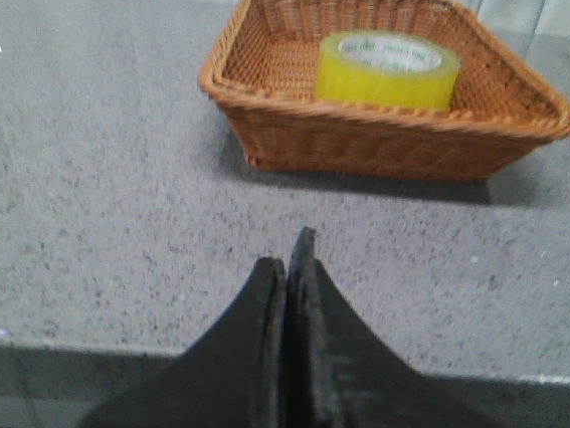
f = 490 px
1. Check whether pixel column 473, row 318 lies at a greater depth than pixel column 271, row 419. (yes/no)
yes
2. Estimate the distance between the camera and pixel column 270, row 201. In cm, please.
31.6 centimeters
3. Estimate depth: pixel column 533, row 420. In cm, please.
23.4 centimeters
4. Where along the depth axis is pixel column 332, row 81, counting from the camera? In cm, please.
36.7 centimeters
